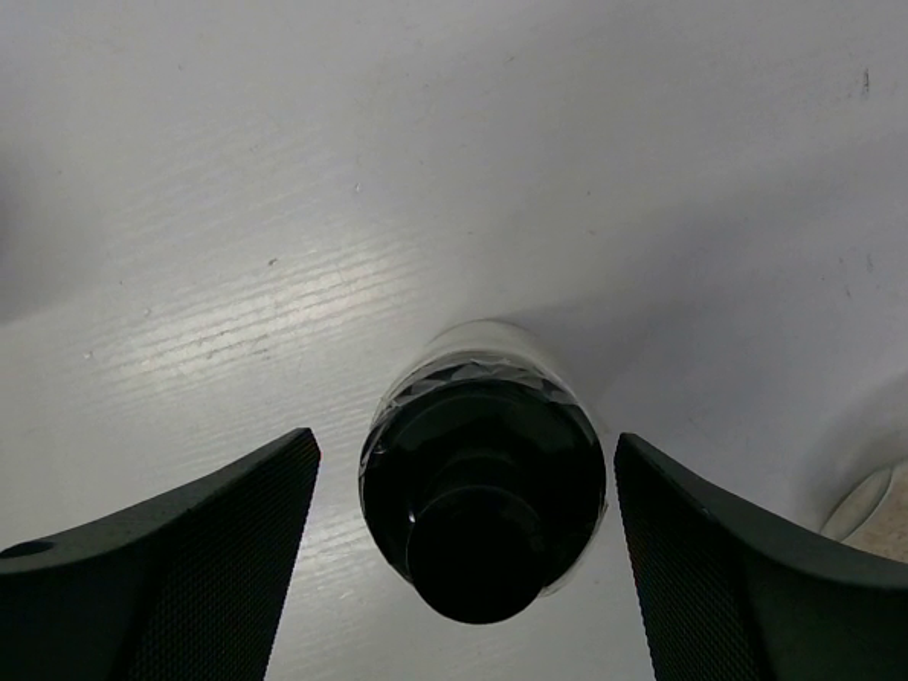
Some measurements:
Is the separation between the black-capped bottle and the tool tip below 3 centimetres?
Nope.
